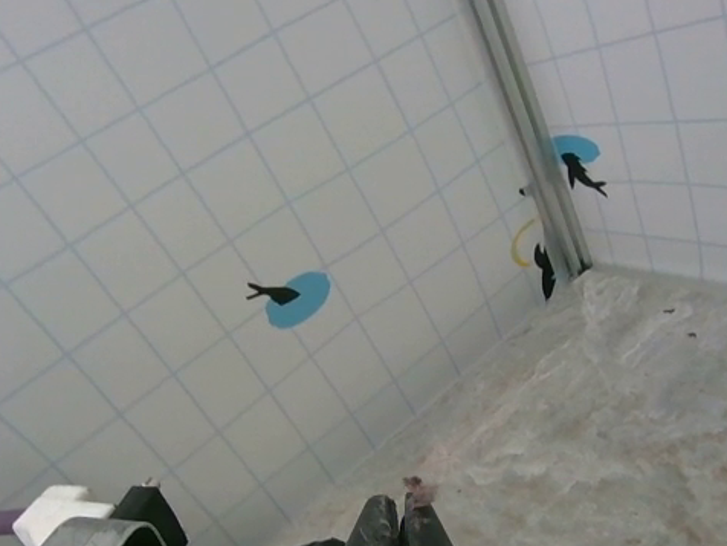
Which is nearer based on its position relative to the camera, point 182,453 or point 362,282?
point 182,453

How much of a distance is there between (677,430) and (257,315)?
0.438 meters

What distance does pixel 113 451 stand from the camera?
24.17 inches

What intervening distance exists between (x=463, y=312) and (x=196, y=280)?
358 mm

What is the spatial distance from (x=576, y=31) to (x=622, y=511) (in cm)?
49.8

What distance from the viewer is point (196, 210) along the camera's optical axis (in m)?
0.620

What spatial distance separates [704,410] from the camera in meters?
0.528

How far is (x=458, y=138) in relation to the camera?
0.757 metres

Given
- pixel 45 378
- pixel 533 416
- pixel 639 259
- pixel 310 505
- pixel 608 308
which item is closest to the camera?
pixel 45 378

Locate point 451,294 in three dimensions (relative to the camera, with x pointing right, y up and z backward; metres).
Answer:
(0.117, -0.029, -0.790)

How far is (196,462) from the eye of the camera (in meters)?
0.657

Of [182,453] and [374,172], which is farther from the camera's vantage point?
[374,172]

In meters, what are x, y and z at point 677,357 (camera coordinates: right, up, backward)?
(0.325, -0.087, -0.600)

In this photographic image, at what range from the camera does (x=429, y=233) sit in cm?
75.9

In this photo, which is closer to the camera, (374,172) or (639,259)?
(374,172)

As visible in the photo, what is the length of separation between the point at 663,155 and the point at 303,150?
0.399m

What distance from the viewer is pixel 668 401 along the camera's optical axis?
0.557 metres

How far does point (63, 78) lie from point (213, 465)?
418mm

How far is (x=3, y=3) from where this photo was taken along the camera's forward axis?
521 mm

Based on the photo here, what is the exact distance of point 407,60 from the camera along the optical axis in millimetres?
706

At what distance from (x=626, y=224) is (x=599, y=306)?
11.8 centimetres

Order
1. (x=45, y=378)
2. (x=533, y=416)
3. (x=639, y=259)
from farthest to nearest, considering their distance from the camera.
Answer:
(x=639, y=259) → (x=533, y=416) → (x=45, y=378)

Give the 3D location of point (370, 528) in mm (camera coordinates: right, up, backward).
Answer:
(1, -34, -77)
